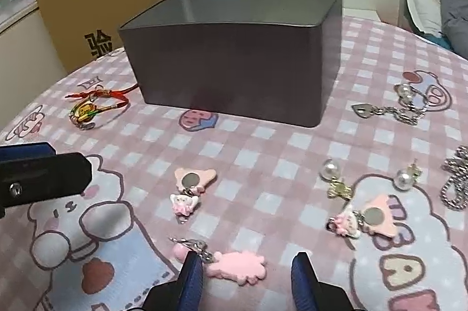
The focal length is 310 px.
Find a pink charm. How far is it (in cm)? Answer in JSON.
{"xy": [241, 267], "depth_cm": 12.9}
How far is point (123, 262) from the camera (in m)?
0.141
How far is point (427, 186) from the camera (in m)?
0.147
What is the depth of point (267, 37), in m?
0.151
